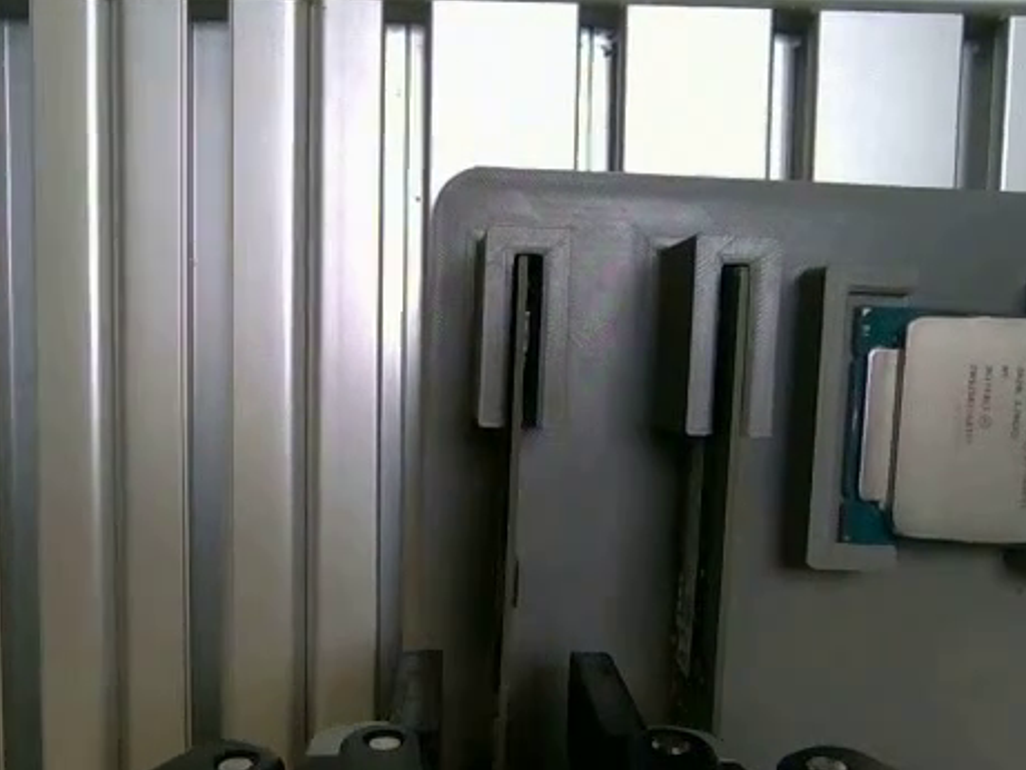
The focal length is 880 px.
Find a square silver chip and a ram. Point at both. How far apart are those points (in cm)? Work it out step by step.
Square silver chip: pixel (984, 432), depth ≈ 16.2 cm
Ram: pixel (510, 517), depth ≈ 15.2 cm
Offset across the image ≈ 9.1 cm
Depth offset = 16.2 - 15.2 = 1.0 cm
Distance = sqrt(offset across the image^2 + depth offset^2) = sqrt(9.1^2 + 1.0^2) = 9.2 cm
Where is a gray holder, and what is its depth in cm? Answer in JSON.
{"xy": [617, 241], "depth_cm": 17.2}
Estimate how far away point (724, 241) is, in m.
0.150
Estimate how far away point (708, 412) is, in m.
0.152
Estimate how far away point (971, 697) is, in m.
0.179
